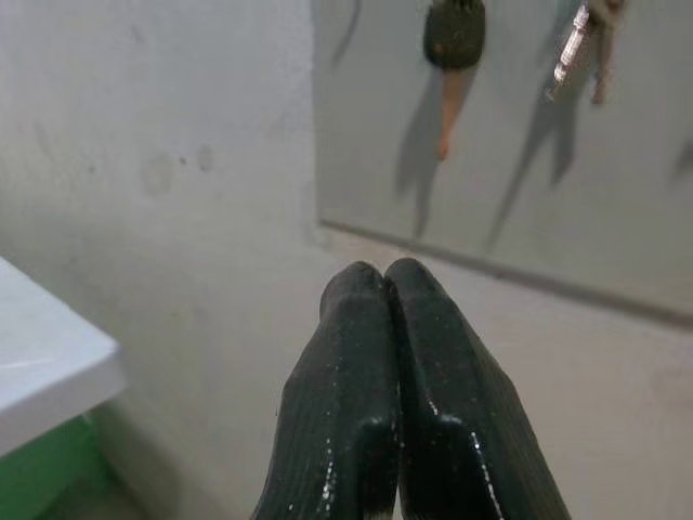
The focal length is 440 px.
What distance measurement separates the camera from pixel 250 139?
14.84 inches

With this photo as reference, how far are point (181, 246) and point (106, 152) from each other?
6.87 inches

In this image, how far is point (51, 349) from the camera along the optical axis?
16.23 inches

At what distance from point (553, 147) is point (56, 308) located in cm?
50.3

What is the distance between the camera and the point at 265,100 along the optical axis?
1.148 ft

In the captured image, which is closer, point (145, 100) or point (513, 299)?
point (513, 299)

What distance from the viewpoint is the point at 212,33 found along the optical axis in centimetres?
36.5

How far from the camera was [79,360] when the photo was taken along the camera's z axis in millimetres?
396

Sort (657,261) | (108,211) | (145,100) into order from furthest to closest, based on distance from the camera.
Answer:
(108,211) > (145,100) > (657,261)

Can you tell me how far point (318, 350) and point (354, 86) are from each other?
0.828 ft

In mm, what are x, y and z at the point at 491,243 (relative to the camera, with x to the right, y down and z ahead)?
(86, -7, 261)

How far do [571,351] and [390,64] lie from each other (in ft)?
0.654

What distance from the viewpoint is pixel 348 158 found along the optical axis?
0.312m

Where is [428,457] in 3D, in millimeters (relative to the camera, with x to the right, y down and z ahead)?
(11, 28, 60)

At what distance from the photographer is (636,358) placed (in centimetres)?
23.3

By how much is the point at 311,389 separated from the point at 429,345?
0.019 meters

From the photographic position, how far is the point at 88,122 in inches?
22.62

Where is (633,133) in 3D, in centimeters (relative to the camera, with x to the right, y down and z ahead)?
(12.9, -5.4, 19.7)

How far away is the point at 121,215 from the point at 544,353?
0.548 m

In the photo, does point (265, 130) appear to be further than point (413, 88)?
Yes

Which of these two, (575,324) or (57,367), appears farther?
(57,367)

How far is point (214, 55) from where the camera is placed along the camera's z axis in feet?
1.222

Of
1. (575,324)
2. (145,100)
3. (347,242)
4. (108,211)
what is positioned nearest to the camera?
(575,324)
